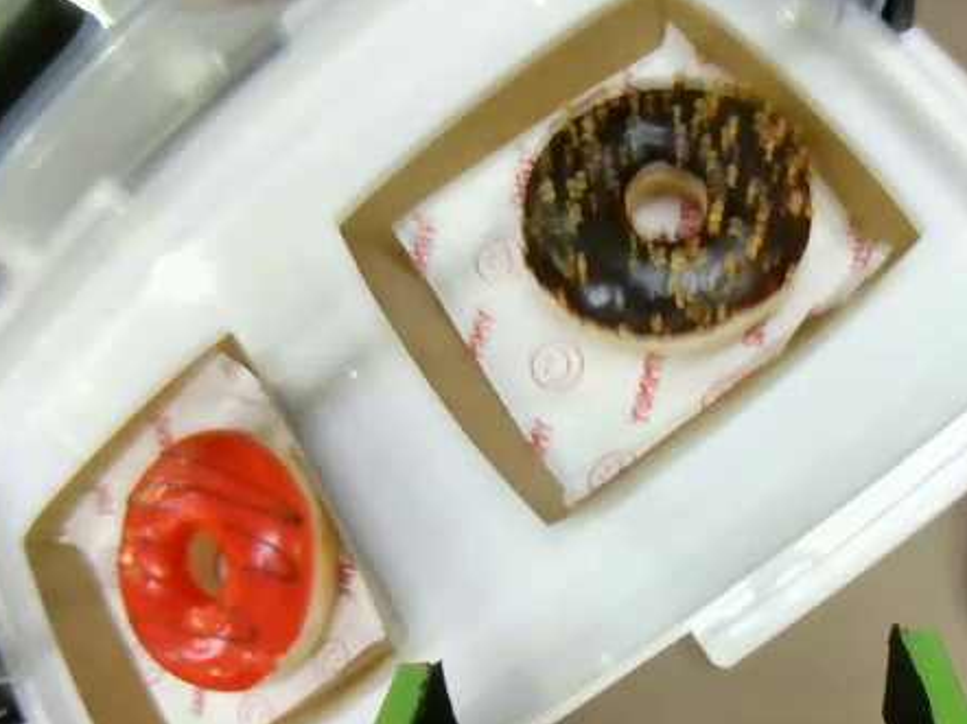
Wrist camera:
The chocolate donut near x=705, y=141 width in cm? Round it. 9 centimeters wide.
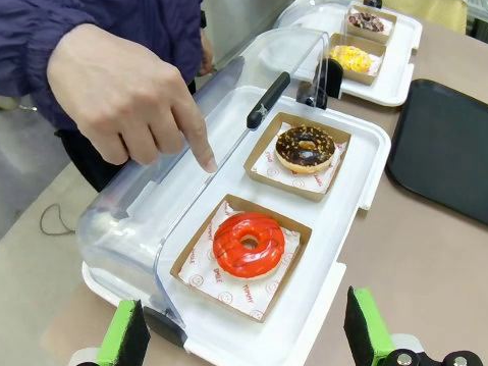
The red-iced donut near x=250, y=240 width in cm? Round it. 9 centimeters wide.
